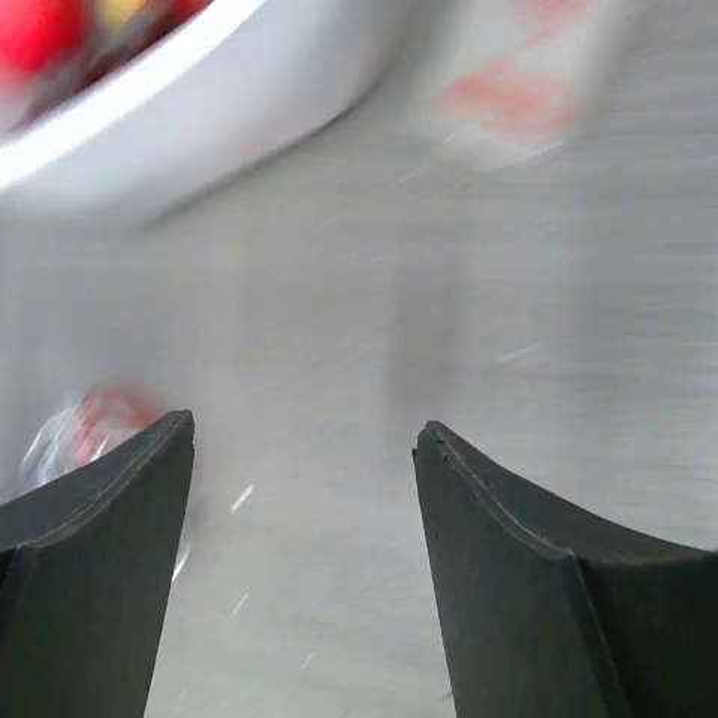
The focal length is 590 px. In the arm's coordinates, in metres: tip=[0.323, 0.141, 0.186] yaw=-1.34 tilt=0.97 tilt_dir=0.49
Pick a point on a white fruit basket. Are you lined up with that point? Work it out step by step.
White fruit basket: at (256, 74)
Going straight down, the gripper lands at: (421, 409)
Offset right in the picture ≈ -0.048 m
Offset up in the picture ≈ 0.137 m
Picture right, in the arm's axes = (cos(yaw), sin(yaw)) = (cos(-1.34), sin(-1.34)) = (0.229, -0.973)
Picture up, in the arm's axes = (-sin(yaw), cos(yaw)) = (0.973, 0.229)
Move = offset right * picture right + offset up * picture up = -0.048 * (0.229, -0.973) + 0.137 * (0.973, 0.229) = (0.122, 0.078) m
Target = tip + move = (0.323, 0.141) + (0.122, 0.078) = (0.445, 0.219) m
Length of the move = sqrt(0.122^2 + 0.078^2) = 0.145 m
Lined up (within 0.02 m)? 0.145 >= 0.02, so no
